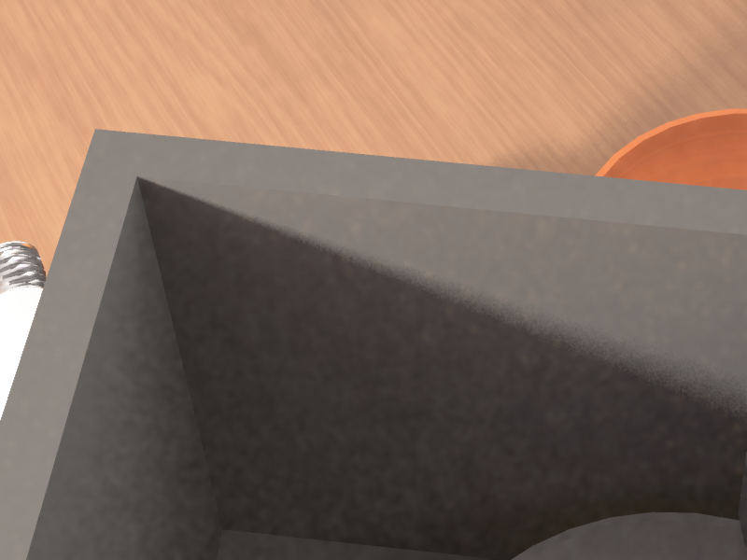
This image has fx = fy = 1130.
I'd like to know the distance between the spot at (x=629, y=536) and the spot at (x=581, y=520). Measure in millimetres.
About 54mm.

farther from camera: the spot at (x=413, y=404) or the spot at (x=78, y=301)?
The spot at (x=413, y=404).

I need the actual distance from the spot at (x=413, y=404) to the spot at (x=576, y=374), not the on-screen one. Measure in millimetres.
About 52mm.

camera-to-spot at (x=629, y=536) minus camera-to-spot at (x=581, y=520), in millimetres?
About -53mm.

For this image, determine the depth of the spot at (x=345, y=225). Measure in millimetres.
About 268mm.

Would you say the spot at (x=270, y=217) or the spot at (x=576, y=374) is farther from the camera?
The spot at (x=576, y=374).

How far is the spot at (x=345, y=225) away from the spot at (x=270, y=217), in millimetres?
About 18mm.

